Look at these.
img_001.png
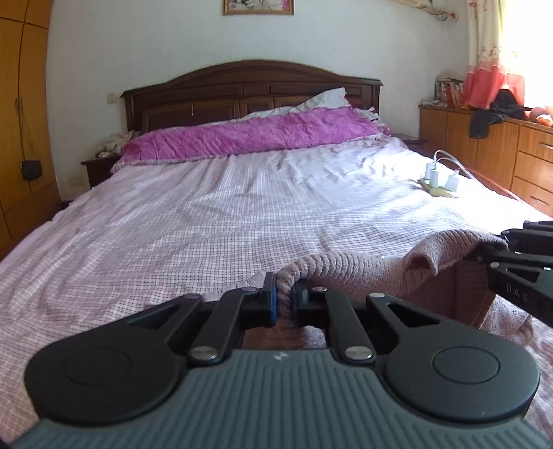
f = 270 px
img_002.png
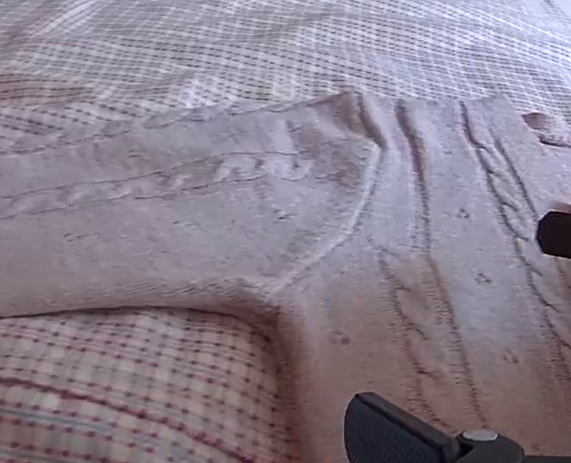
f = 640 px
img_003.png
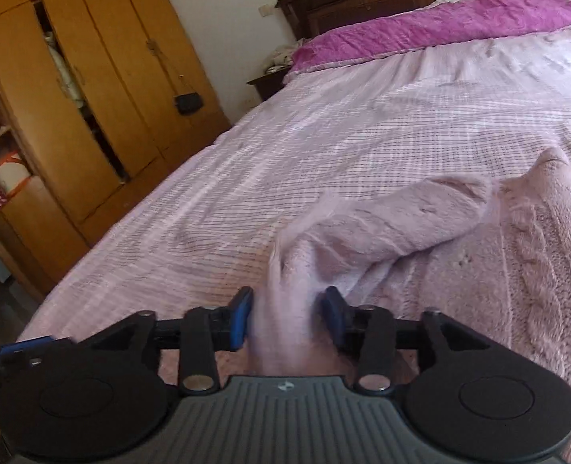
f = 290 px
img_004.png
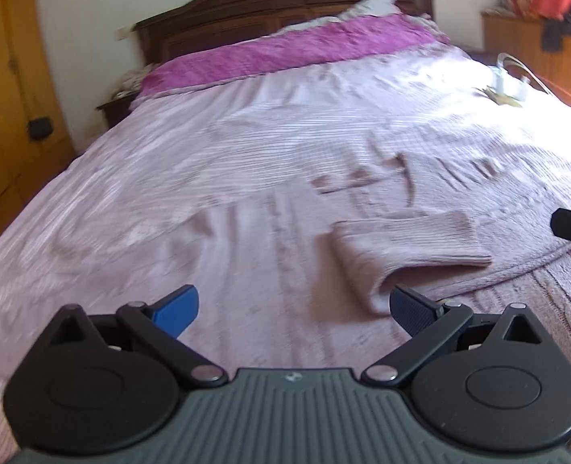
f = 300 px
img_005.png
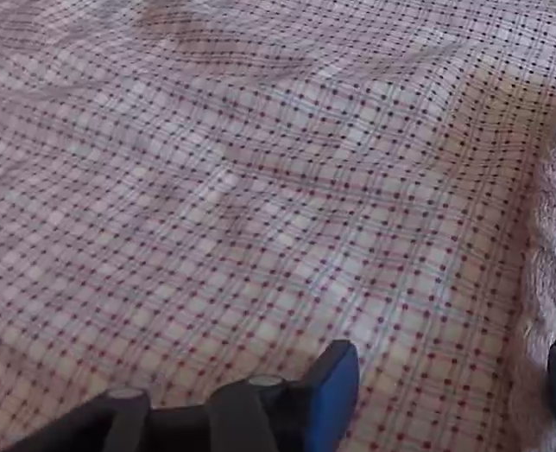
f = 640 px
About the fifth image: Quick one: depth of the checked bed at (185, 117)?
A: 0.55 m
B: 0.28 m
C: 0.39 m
B
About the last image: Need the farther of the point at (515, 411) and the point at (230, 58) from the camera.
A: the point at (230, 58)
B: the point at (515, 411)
A
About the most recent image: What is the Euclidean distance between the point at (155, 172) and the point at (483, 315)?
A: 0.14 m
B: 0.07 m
A
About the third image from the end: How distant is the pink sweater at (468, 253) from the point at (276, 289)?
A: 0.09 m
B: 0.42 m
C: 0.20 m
A
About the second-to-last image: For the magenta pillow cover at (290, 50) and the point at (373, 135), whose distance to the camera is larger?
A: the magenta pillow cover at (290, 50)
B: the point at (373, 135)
A
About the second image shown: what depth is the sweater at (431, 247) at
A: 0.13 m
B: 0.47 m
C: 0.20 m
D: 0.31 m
D
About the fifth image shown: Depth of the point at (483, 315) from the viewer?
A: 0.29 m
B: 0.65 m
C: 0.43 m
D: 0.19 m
D
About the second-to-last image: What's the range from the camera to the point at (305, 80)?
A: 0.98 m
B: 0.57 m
A
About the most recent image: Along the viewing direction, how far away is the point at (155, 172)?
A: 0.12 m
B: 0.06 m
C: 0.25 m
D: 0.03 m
C
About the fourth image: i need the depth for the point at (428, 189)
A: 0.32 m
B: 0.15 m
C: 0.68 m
A
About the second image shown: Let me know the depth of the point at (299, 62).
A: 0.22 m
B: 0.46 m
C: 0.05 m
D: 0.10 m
B
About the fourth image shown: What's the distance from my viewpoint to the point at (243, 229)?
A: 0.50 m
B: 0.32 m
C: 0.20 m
B
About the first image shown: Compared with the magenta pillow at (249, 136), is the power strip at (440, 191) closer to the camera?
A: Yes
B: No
A
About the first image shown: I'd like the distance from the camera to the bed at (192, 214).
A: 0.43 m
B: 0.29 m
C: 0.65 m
C
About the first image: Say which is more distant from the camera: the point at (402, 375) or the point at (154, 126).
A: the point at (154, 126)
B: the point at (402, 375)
A
